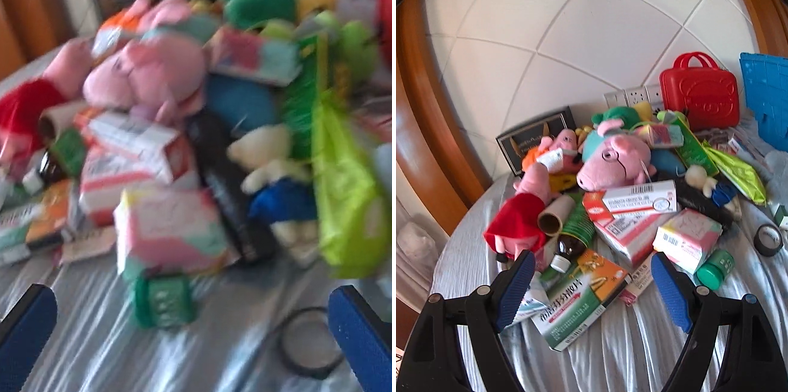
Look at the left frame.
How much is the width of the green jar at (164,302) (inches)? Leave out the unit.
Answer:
1.9
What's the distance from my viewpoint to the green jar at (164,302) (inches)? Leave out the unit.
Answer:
9.5
